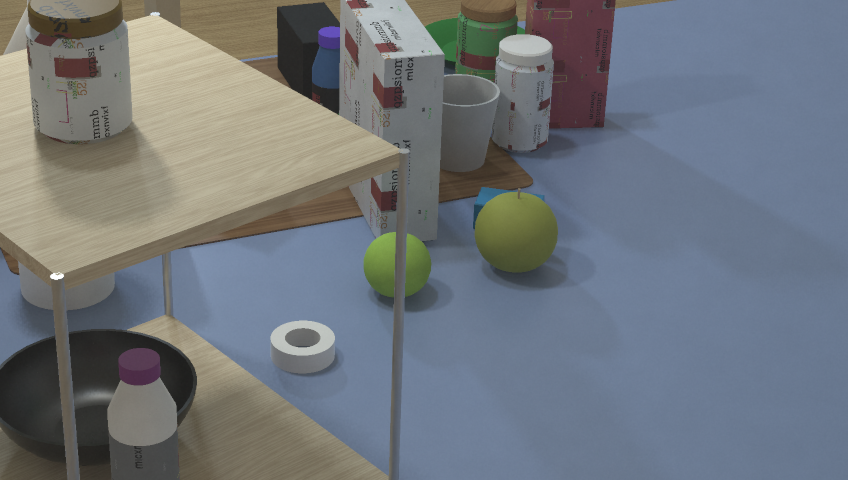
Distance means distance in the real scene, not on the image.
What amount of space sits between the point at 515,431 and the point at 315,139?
0.36m

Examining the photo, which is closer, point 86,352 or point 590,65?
point 86,352

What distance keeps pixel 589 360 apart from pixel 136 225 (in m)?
0.56

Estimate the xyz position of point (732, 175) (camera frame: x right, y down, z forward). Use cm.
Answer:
(33.9, -7.1, 190.1)

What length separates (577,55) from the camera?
194.6 cm

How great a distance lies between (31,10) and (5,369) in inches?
14.14

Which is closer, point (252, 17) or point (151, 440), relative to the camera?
point (151, 440)

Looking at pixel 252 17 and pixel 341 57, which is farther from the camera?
pixel 252 17

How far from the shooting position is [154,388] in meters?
1.26

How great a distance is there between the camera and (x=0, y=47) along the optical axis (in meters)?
4.02

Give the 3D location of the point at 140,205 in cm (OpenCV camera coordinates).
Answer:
(-19.0, -2.3, 115.9)

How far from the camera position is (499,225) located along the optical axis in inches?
65.39

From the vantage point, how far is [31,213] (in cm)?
114.4

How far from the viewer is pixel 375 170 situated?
4.038 feet

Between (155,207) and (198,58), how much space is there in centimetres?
24.7

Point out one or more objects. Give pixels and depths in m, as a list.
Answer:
- jar [523,93]: 1.885 m
- bowl [92,390]: 1.469 m

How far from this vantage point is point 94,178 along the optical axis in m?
1.19

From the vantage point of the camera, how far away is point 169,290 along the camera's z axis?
1578mm
